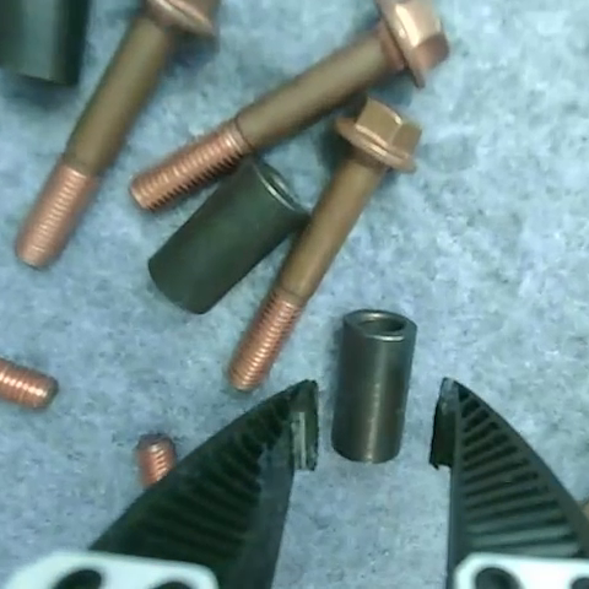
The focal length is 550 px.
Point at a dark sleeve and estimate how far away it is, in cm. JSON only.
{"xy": [371, 384], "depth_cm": 12.9}
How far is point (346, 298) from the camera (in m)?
0.137
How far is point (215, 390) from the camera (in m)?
0.144
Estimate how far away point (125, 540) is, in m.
0.080
